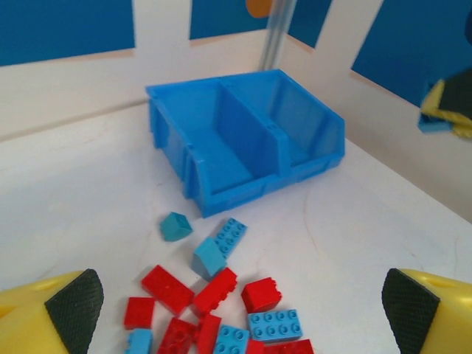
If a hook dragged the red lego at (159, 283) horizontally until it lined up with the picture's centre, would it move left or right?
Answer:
right
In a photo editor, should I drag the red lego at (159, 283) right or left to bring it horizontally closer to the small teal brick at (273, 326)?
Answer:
right
